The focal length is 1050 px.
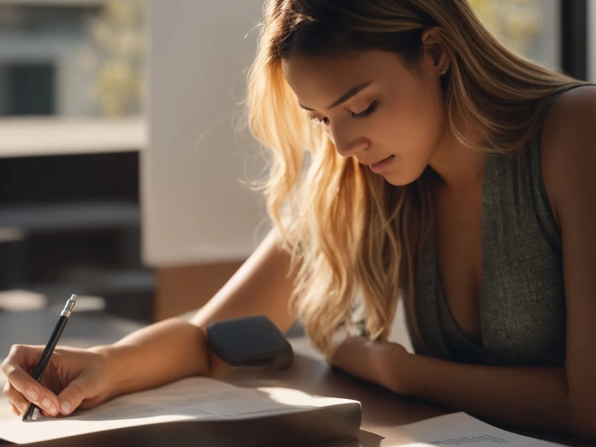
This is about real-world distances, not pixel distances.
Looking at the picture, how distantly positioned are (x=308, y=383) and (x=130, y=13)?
17416 mm

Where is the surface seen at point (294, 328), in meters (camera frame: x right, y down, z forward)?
(-0.01, 0.32, 3.13)

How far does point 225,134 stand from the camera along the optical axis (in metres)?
3.49

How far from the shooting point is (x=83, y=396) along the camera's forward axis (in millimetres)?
1191

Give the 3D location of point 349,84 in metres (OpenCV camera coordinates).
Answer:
(0.06, -0.17, 1.28)

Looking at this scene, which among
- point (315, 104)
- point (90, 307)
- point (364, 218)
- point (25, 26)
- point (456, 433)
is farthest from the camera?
point (25, 26)

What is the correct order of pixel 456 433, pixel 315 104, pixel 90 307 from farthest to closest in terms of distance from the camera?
pixel 90 307, pixel 315 104, pixel 456 433

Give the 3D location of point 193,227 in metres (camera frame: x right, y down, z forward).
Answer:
(-0.35, 0.01, 3.49)

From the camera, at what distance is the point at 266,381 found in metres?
1.33

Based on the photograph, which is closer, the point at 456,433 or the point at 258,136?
the point at 456,433

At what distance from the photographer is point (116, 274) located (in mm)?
4377

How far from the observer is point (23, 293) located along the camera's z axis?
3.18 m

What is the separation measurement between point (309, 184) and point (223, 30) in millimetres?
1925

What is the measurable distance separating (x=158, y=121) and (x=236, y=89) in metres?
0.28

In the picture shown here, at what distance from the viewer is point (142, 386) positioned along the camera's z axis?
1300mm

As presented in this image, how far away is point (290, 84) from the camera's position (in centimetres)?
132

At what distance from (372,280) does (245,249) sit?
206 centimetres

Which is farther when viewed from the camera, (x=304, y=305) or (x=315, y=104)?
(x=304, y=305)

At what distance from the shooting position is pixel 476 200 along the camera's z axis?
147 cm

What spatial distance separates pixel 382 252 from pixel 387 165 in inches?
8.1

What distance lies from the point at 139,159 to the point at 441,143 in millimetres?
3510

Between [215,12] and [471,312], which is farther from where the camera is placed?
[215,12]

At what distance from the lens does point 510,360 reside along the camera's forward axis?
1419mm
